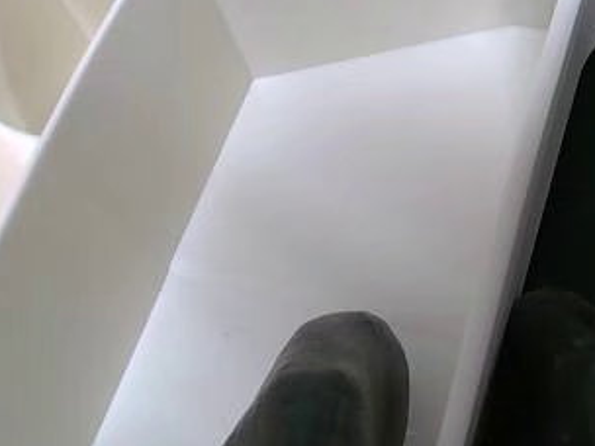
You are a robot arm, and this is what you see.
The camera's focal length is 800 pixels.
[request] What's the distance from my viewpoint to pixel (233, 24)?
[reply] 15.0 cm
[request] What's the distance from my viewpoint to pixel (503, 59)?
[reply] 13.5 cm
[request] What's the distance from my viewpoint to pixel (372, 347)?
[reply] 8.9 cm
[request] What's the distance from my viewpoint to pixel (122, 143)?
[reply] 12.6 cm
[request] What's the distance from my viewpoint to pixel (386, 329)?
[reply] 10.7 cm
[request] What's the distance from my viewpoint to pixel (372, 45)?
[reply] 14.9 cm
